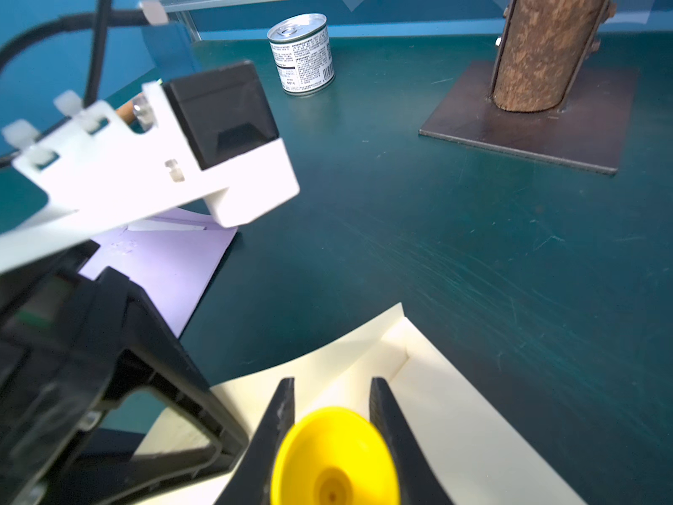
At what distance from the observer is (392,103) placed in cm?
32.3

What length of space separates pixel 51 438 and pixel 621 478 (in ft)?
0.664

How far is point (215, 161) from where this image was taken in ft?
0.284

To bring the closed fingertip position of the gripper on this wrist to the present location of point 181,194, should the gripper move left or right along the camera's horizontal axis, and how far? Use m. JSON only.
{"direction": "left", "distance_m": 0.048}

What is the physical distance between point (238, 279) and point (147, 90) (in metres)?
0.149

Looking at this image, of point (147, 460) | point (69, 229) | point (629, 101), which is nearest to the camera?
point (69, 229)

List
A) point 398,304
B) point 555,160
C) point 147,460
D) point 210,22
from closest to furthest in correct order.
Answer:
point 147,460 < point 398,304 < point 555,160 < point 210,22

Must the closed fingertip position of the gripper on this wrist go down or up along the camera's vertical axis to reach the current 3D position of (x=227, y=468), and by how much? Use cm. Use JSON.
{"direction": "down", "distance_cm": 4.5}

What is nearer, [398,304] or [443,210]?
[398,304]

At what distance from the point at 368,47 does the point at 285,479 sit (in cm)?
50.2

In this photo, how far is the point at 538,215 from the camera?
206 millimetres

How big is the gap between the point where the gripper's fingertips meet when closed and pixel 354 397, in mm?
65

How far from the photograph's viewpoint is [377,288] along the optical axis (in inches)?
7.52

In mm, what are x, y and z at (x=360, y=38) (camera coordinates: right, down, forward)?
(39, -330, 452)

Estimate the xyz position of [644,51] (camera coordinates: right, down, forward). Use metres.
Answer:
(0.322, -0.196, 0.298)

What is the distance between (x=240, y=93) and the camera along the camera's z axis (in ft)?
0.286

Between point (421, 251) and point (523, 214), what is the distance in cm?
7.8

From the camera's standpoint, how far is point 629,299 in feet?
0.540

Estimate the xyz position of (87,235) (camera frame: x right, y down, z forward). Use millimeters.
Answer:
(-69, -5, 75)

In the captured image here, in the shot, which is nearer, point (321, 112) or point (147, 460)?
point (147, 460)

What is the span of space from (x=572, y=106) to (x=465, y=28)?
0.731 ft

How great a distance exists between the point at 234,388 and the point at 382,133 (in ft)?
0.839

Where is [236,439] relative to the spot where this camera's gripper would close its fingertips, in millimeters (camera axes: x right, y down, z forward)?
(-45, 30, 29)

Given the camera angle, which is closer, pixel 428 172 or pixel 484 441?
pixel 484 441

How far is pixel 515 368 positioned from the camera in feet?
0.505

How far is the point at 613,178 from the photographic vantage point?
213 millimetres

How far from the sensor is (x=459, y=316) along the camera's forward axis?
17.3cm
